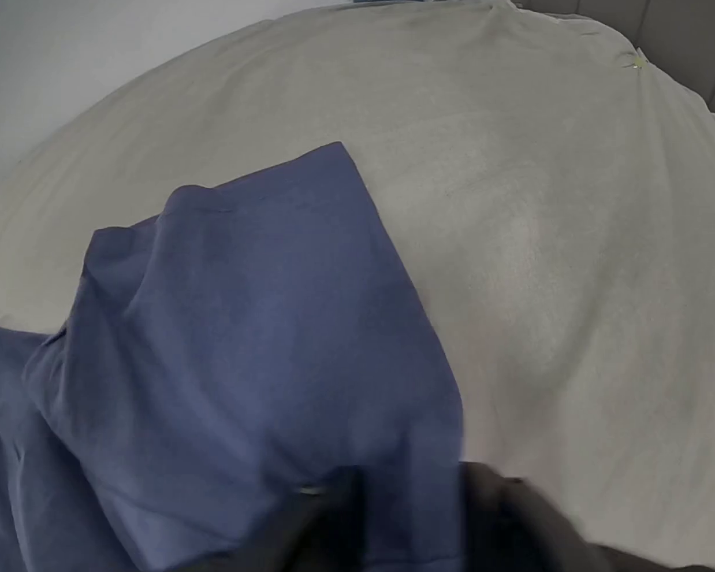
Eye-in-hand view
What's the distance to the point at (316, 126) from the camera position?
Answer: Approx. 20.9 cm
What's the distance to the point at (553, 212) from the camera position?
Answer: Approx. 13.7 cm
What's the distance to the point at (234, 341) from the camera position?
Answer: Approx. 13.2 cm
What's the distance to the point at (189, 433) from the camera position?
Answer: Approx. 11.7 cm
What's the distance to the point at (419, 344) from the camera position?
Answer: Approx. 11.7 cm
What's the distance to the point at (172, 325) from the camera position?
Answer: Approx. 14.0 cm
